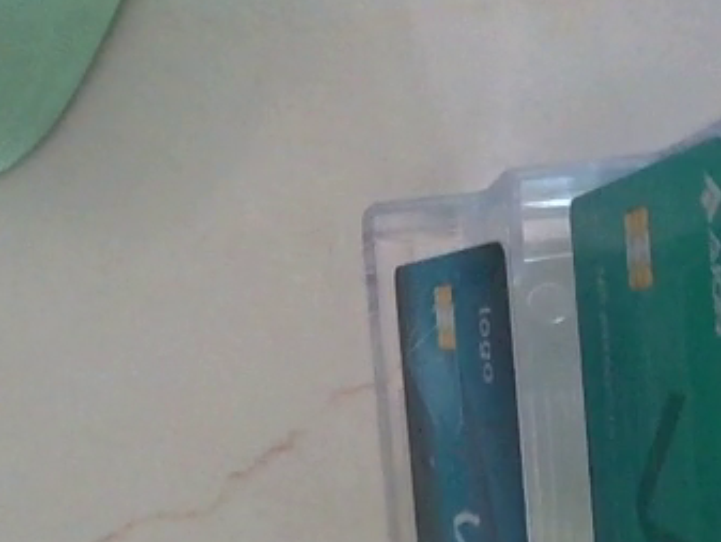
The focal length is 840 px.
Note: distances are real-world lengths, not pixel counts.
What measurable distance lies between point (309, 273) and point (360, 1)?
0.181 ft

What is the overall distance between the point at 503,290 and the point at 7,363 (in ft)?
0.38

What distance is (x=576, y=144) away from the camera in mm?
167

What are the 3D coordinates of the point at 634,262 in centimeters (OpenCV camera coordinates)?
(3.9, -0.1, 11.8)

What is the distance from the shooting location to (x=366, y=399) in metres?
0.17

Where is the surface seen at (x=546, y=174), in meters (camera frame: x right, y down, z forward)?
(0.036, -0.018, 0.163)

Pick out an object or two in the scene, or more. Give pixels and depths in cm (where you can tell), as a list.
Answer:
- clear rack (550, 345)
- small blue card (467, 476): 13.8 cm

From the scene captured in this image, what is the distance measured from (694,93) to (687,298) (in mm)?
76

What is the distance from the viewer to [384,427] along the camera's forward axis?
17.2cm

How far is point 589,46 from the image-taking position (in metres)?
0.17

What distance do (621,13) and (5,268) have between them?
138 millimetres

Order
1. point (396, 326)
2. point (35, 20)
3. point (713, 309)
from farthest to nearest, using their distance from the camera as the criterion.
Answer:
point (396, 326), point (35, 20), point (713, 309)

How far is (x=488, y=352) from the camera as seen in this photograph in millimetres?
130

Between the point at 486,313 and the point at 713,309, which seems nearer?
the point at 713,309

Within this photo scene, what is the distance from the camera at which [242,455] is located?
177 millimetres

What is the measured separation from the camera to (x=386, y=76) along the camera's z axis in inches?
6.86

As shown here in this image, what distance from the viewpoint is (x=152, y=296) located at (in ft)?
0.60

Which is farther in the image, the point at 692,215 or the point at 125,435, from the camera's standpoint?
the point at 125,435
